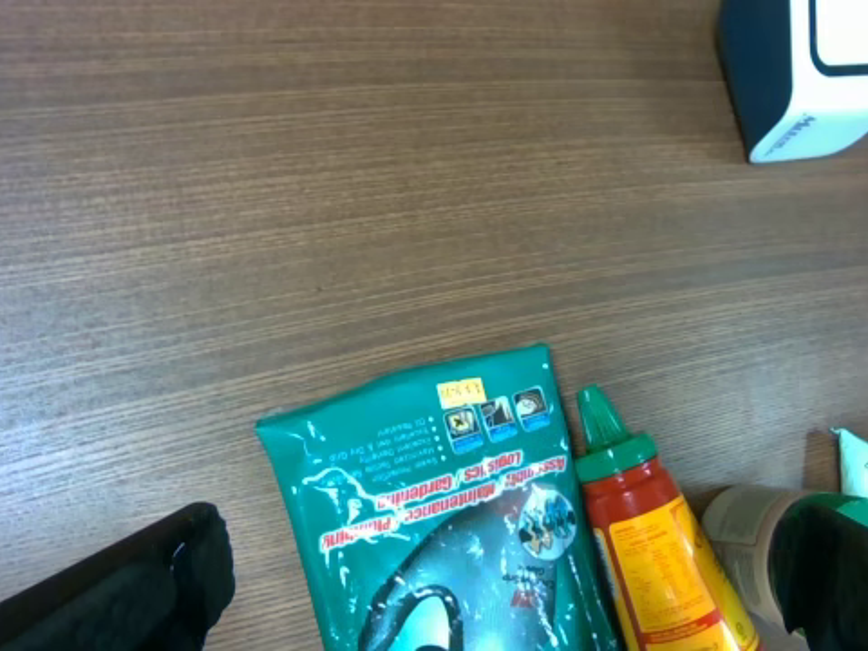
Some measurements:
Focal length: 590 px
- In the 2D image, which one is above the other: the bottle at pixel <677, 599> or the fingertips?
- The fingertips.
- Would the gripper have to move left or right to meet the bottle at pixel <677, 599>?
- Right.
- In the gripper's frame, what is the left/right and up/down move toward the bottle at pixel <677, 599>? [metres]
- Right: 0.07 metres, down: 0.15 metres.
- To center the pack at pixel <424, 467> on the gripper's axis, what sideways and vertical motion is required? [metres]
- Left: 0.04 metres, down: 0.10 metres.
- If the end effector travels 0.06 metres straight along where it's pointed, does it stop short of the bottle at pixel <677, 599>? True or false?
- True.
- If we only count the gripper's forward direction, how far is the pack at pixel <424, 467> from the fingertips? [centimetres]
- 14 centimetres.
